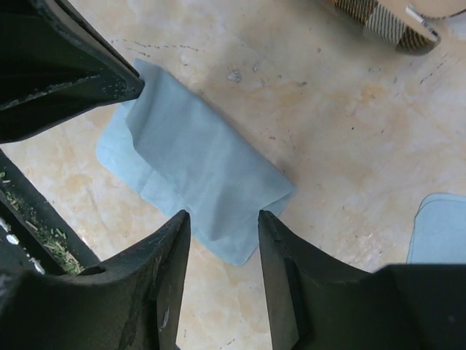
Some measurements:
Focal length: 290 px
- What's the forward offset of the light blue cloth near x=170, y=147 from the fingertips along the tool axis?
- 6.1 centimeters
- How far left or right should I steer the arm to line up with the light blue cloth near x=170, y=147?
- left: 3.9 centimeters
